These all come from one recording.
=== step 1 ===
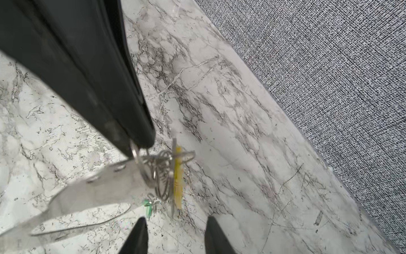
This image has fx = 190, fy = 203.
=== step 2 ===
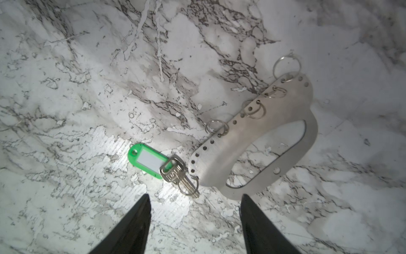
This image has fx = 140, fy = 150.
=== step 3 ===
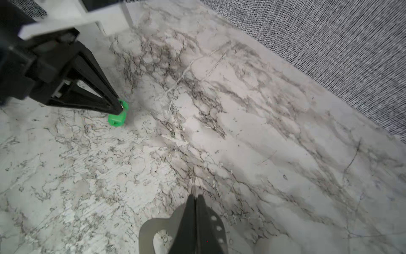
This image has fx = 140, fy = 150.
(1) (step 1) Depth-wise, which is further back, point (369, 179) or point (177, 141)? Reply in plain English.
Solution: The farther one is point (369, 179).
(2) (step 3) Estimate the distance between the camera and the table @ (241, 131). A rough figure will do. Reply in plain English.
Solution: 27 cm or so.
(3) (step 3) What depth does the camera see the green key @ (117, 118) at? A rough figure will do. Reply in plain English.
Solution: Maybe 21 cm.
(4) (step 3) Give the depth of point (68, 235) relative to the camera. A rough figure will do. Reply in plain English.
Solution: I'd say 17 cm.
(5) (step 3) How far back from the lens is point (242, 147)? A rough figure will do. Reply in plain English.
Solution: The depth is 25 cm.
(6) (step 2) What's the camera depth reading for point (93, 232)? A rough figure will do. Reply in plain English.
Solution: Roughly 17 cm from the viewpoint.
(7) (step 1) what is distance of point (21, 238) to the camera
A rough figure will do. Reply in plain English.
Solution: 24 cm or so.
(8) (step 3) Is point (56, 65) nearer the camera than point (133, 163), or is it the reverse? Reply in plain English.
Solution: Point (56, 65), I think.
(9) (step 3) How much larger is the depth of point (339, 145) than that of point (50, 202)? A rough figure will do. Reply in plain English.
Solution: Around 10 cm, I think.
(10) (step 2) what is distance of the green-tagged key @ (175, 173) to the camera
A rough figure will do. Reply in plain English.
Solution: 16 cm, roughly.
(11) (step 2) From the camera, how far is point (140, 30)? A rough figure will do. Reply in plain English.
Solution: About 14 cm from the camera.
